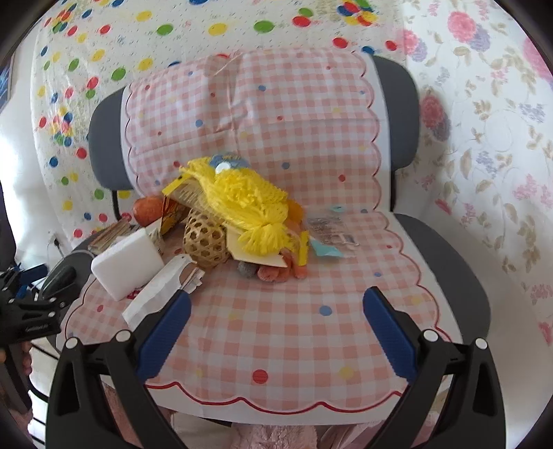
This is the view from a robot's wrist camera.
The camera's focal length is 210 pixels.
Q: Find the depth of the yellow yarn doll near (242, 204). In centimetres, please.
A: 23.7 centimetres
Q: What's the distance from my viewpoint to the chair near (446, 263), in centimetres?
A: 26.0 centimetres
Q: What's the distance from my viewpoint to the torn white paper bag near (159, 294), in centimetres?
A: 23.1 centimetres
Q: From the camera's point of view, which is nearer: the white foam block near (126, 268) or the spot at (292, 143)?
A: the white foam block near (126, 268)
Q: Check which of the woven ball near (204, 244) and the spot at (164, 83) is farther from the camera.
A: the spot at (164, 83)
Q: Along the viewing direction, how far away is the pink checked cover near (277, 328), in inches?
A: 8.4 inches
